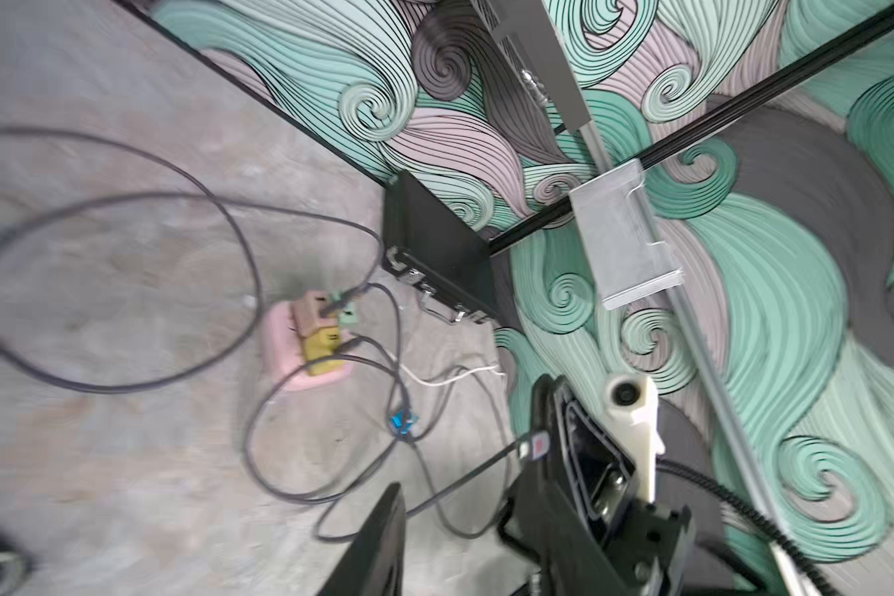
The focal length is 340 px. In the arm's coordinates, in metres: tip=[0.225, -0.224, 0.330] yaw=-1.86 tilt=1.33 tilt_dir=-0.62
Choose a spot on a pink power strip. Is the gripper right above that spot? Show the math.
Pink power strip: at (280, 336)
Spot straight below the gripper: (124, 559)
Offset right in the picture ≈ 0.031 m
Offset up in the picture ≈ 0.190 m
Picture right, in the arm's axes = (cos(yaw), sin(yaw)) = (cos(-1.86), sin(-1.86)) = (-0.285, -0.958)
Picture up, in the arm's axes = (-sin(yaw), cos(yaw)) = (0.958, -0.285)
Move = offset right × picture right + offset up × picture up = 0.031 × (-0.285, -0.958) + 0.190 × (0.958, -0.285) = (0.173, -0.084) m
Goal = tip + move = (0.225, -0.224) + (0.173, -0.084) = (0.398, -0.308) m
Length of the move = √(0.173² + (-0.084)²) = 0.192 m
Lined up (within 0.02 m)? 0.192 ≥ 0.02, so no
